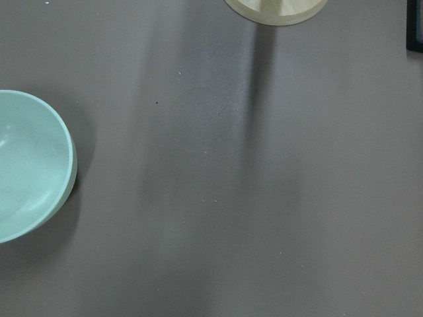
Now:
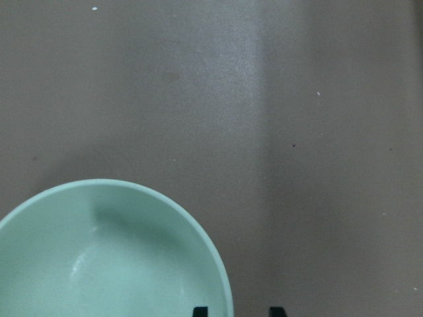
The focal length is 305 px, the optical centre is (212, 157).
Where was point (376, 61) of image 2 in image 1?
[223, 59]
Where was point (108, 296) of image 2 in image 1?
[15, 176]
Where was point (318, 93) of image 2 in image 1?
[180, 74]
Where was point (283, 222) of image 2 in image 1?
[138, 150]
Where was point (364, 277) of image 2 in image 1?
[183, 190]
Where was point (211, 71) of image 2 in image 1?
[113, 51]
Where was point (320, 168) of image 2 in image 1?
[170, 120]
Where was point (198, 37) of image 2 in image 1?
[110, 29]
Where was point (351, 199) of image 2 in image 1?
[186, 141]
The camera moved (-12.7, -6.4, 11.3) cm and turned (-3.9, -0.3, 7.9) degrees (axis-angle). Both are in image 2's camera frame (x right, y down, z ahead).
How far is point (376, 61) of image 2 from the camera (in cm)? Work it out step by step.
Same point in image 1: (223, 59)
Lens distortion: small
Corrected for the turn = (223, 59) rotated by (3.9, 0.3, -7.9) degrees = (210, 35)
Parallax in x = 210 − 376 = -166 px
Pixels from centre = 210 − 212 = -2 px
Depth = (focal length × move right − pixels from centre × move ahead) / parallax = (305 × (-12.7) − (-2) × 11.3) / (-166) = (-3873.5 − (-22.6)) / (-166) = -3850.9 / (-166) = 23.2 cm
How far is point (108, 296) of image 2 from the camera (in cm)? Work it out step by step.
Same point in image 1: (15, 176)
Lens distortion: small
Corrected for the turn = (15, 176) rotated by (3.9, 0.3, -7.9) degrees = (21, 182)
Parallax in y = 182 − 296 = -114 px
Pixels from centre = 182 − 157 = 25 px
Depth = (focal length × move down − pixels from centre × move ahead) / parallax = (305 × (-6.4) − 25 × 11.3) / (-114) = (-1952 − 282.5) / (-114) = -2234.5 / (-114) = 19.6 cm
